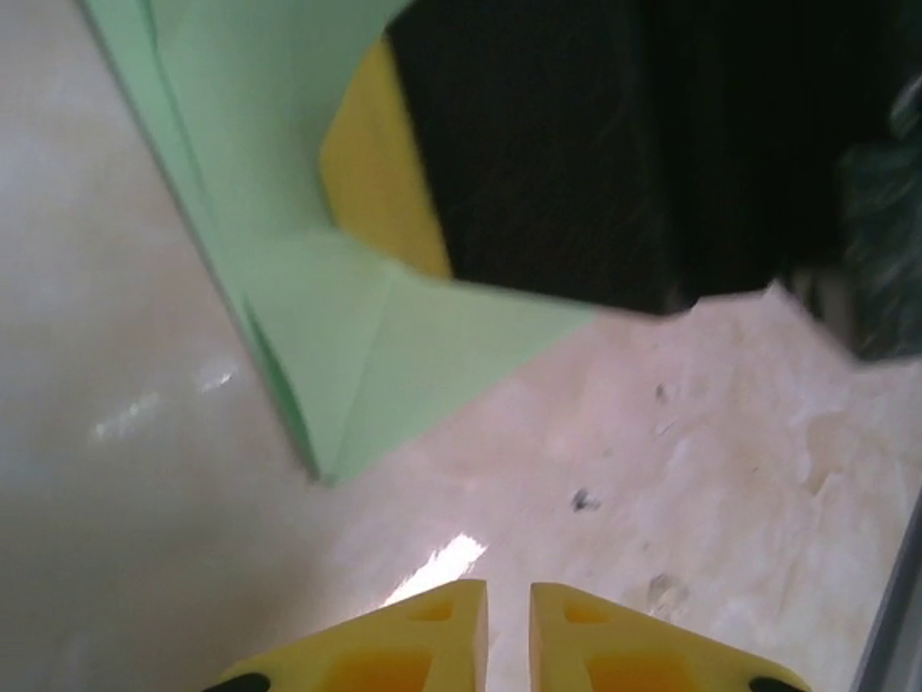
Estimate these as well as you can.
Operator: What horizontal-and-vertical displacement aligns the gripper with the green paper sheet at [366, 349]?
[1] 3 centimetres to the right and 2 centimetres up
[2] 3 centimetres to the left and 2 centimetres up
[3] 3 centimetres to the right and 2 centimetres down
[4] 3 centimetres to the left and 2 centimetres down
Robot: [2] 3 centimetres to the left and 2 centimetres up
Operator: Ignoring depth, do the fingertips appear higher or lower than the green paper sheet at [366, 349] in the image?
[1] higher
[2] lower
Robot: [2] lower
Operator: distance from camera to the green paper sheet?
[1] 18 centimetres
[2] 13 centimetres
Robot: [2] 13 centimetres
